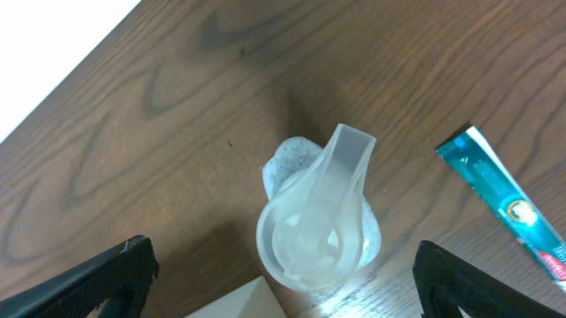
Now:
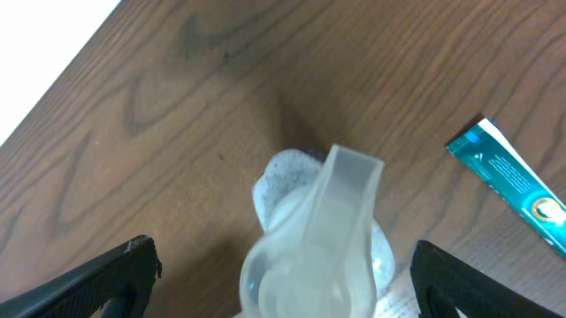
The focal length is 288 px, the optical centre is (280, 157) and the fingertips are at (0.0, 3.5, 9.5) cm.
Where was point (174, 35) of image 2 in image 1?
[195, 30]
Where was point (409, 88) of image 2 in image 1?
[407, 94]
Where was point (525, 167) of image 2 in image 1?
[504, 172]
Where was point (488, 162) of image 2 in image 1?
[472, 165]
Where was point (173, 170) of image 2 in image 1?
[185, 153]
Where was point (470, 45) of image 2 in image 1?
[465, 60]
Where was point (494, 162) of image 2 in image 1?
[478, 165]
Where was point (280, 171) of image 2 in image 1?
[289, 154]
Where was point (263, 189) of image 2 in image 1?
[272, 168]
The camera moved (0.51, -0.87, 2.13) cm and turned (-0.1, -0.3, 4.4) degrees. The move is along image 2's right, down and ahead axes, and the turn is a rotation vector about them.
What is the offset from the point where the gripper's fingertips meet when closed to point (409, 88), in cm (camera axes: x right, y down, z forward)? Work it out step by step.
Same point in image 1: (407, 94)
Lens distortion: small
Corrected for the turn = (407, 94) rotated by (0.1, 0.3, -4.4) degrees = (404, 84)
Shift in x = 404 - 409 = -5 px, too small to triangulate
Depth by eye: about 21.8 cm
Right of the camera: about 9.9 cm
Down from the camera: about -5.3 cm
Offset = (right, down, depth) - fingertips = (9.9, -5.3, 21.8) - (0.0, 3.5, 9.5) = (9.9, -8.8, 12.3) cm
Between the fingers? no
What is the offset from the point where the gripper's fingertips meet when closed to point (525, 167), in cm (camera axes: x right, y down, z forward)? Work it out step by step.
Same point in image 1: (504, 172)
Lens distortion: small
Corrected for the turn = (504, 172) rotated by (0.1, 0.3, -4.4) degrees = (507, 154)
Shift in x = 507 - 525 = -18 px
Pixels from centre = 507 - 280 = 227 px
Depth = (focal length * move right - pixels from centre * move ahead) / shift = (288 * 0.51 - 227 * 2.13) / (-18) = (146.88 - 483.51) / (-18) = -336.63 / (-18) = 18.7 cm
Right of the camera: about 16.2 cm
Down from the camera: about 0.6 cm
Offset = (right, down, depth) - fingertips = (16.2, 0.6, 18.7) - (0.0, 3.5, 9.5) = (16.2, -2.9, 9.2) cm
Between the fingers? no
